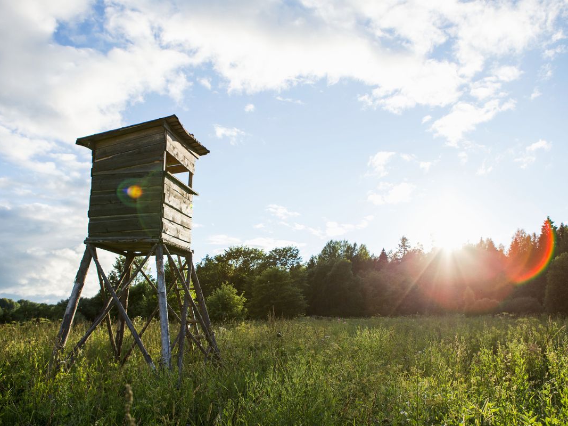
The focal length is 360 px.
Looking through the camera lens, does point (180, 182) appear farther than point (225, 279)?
No

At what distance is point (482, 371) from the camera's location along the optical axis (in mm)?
6790

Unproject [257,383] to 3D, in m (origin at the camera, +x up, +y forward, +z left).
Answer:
(-2.54, 5.33, 0.40)

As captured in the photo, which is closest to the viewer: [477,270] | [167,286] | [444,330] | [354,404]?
[354,404]

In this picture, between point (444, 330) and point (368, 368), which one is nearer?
point (368, 368)

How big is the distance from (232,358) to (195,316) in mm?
3378

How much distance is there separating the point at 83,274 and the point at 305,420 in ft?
22.4

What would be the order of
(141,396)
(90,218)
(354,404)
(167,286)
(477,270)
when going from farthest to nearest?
(477,270) > (167,286) > (90,218) > (141,396) > (354,404)

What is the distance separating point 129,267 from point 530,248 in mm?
52123

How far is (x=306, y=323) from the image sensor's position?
15.3m

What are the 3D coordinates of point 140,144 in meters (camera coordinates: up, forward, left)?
(1.75, 9.08, 3.65)

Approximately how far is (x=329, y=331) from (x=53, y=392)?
377 inches

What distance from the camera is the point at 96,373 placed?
5.78m

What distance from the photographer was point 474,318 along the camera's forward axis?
66.7 ft

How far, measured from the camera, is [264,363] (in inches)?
297

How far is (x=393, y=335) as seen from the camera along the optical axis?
10.9 meters

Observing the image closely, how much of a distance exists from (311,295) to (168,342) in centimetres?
3902

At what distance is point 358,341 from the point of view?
9.32m

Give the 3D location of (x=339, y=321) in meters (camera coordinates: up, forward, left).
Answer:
(-6.17, 20.27, -3.15)

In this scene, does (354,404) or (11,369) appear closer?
(354,404)

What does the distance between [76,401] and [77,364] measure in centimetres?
265

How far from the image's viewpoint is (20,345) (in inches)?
305

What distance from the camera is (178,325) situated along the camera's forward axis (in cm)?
1372
